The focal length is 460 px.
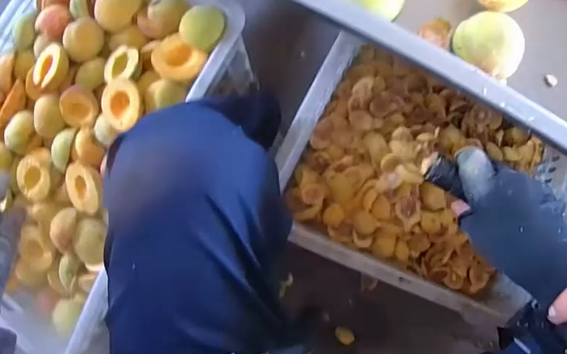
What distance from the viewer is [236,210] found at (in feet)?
1.12

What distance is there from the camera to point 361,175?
536mm

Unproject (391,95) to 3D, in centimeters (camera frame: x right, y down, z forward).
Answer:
(14.5, -11.1, 59.7)

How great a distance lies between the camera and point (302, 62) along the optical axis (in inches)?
31.25

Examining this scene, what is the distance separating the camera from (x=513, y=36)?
1.151ft

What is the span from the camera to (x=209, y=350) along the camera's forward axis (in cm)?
34.6

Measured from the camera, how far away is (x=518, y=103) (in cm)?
32.2

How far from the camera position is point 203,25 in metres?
0.52

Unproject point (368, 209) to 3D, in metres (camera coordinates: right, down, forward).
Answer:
(0.101, 0.038, 0.532)

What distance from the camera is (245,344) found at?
0.36 metres

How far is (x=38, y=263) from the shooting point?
55.8cm
